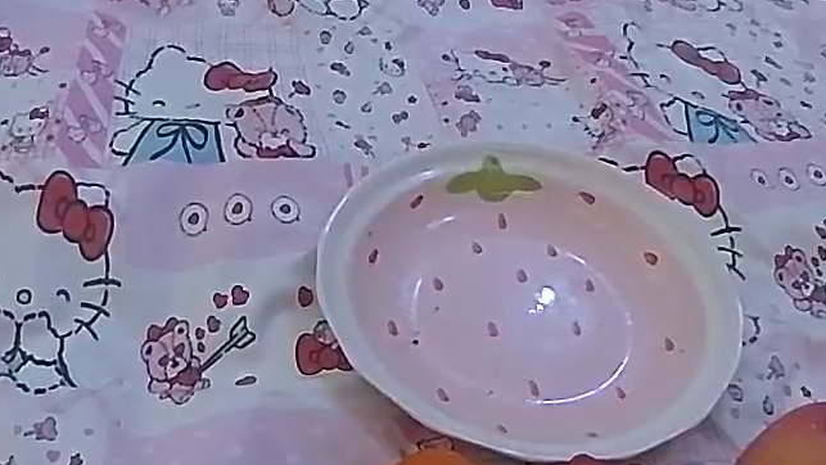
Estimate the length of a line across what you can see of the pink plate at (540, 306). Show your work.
True size ~ 19.6 cm
Opposite edges: (323, 232), (733, 368)
Size in the image = sqrt((733 - 323)**2 + (368 - 232)**2) = 432 px
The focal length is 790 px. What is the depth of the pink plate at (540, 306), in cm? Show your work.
Depth = focal length * true size / size in the image = 790 * 19.6 / 432 = 35.8 cm
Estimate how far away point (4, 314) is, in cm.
32.8
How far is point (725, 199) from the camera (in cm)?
40.9
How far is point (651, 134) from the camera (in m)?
0.439
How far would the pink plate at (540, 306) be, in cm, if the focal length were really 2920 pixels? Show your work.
Depth = focal length * true size / size in the image = 2920 * 19.6 / 432 = 132.5 cm
